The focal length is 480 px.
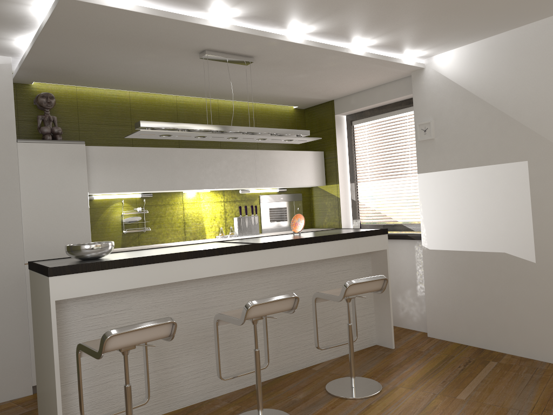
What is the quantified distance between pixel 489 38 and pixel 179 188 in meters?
3.19

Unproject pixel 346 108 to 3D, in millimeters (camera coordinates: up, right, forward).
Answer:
(1184, 842, 5724)

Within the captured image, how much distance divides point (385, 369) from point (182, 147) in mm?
3080

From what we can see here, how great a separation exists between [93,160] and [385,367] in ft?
10.4

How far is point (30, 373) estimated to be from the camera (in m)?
3.90

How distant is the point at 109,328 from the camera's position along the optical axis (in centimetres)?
316

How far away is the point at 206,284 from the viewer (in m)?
3.60

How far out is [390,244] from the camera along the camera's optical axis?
209 inches

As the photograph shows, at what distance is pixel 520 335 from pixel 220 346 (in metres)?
2.53

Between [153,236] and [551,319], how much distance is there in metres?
3.75

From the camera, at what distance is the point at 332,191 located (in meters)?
6.00

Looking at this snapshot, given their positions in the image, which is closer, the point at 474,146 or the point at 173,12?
the point at 173,12

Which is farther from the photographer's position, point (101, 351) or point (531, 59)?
point (531, 59)

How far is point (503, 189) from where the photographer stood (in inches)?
162

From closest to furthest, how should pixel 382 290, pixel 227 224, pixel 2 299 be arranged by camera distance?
1. pixel 382 290
2. pixel 2 299
3. pixel 227 224

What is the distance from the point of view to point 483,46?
4.20 meters

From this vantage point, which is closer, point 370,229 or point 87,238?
point 87,238

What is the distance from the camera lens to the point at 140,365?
3.28m

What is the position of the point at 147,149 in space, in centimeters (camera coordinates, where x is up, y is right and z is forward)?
(56, -126, 469)

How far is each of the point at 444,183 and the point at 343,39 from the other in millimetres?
1687

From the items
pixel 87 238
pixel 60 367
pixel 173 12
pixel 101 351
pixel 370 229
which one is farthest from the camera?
pixel 370 229

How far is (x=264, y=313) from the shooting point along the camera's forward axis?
295 cm

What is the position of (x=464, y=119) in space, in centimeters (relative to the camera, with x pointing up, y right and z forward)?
(81, 172, 438)
